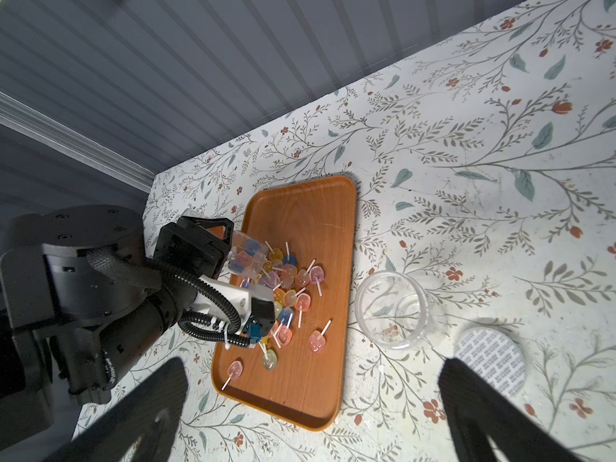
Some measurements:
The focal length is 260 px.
From where the picture was taken, the surface at <576, 399> is about 7.7 inches away.
The picture puts the surface at <384, 380> at a depth of 10.9 inches.
The surface at <553, 270> sits 8.9 inches from the camera.
